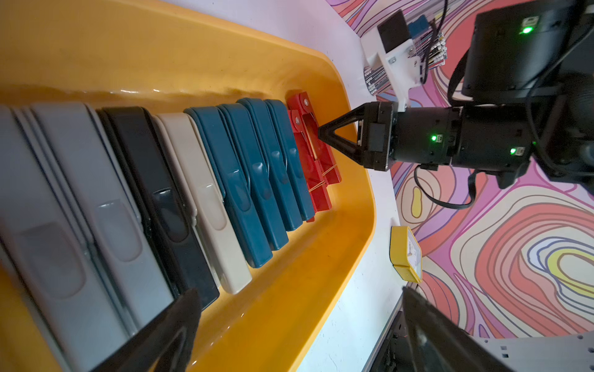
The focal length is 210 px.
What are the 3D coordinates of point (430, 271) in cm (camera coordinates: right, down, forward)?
(42.5, 26.5, 66.2)

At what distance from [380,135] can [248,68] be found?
0.506 ft

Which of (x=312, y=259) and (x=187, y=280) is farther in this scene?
(x=312, y=259)

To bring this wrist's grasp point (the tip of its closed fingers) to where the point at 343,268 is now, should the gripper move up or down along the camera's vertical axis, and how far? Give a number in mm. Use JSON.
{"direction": "down", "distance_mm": 44}

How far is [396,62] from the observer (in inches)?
9.03

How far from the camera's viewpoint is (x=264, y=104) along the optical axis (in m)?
0.23

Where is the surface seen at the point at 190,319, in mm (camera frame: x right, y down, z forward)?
(-46, 54, 88)

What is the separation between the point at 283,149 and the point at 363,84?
1.528ft

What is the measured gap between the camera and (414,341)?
0.08m

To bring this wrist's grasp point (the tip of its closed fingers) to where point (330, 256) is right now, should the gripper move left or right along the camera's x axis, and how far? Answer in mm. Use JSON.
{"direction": "right", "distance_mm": 44}

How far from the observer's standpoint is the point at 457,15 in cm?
56.7

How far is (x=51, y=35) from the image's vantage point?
107 millimetres

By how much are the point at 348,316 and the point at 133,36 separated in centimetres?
42.1

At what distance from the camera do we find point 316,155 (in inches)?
13.07

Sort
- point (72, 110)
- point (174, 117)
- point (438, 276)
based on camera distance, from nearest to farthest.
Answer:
point (72, 110)
point (174, 117)
point (438, 276)

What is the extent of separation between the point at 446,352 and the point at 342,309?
0.32 m

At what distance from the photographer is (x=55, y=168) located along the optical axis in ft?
0.35

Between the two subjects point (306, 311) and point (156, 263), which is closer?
point (156, 263)

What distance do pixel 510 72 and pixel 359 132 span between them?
0.14 m

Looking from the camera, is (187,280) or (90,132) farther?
(187,280)

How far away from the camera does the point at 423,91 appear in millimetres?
636

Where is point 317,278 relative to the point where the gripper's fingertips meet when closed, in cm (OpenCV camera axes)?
(2.3, 5.2, 14.3)

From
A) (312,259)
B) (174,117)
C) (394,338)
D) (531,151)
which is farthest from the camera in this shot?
(394,338)

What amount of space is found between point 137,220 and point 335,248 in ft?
0.74

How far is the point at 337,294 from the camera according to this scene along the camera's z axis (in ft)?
0.70

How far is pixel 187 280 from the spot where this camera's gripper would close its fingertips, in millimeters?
89

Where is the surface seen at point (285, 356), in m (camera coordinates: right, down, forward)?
(-0.009, 0.127, 0.162)
